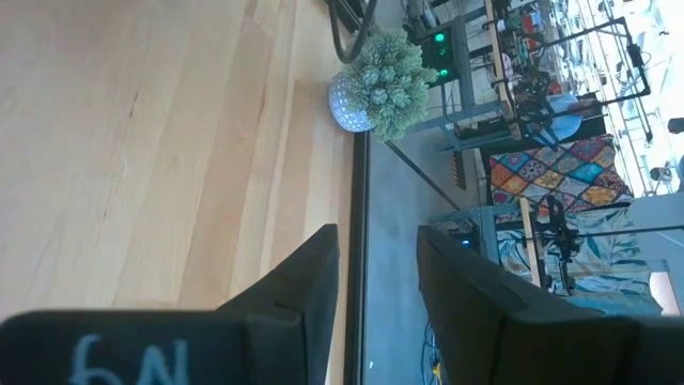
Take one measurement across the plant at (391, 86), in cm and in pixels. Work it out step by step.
Real size: about 12.2 cm
Endpoints: (361, 51), (421, 119)
Size in pixels = sqrt((421 - 361)^2 + (119 - 51)^2) = 91 px
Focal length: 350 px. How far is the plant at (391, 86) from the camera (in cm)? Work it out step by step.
Distance from the camera = focal length * real size / size in pixels = 350 * 12.2 / 91 = 46.9 cm
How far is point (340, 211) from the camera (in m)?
0.490
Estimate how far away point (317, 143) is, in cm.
47.5
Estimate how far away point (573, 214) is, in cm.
351.3
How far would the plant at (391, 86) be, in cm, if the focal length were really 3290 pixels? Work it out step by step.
Distance from the camera = focal length * real size / size in pixels = 3290 * 12.2 / 91 = 441.1 cm
